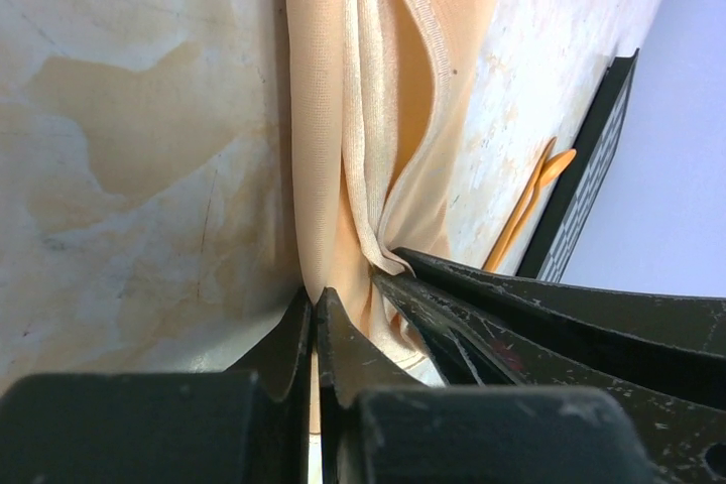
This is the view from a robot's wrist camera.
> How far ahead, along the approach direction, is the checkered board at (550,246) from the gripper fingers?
Around 21.9 cm to go.
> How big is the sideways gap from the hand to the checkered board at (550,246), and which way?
Should be 25.4 cm right.
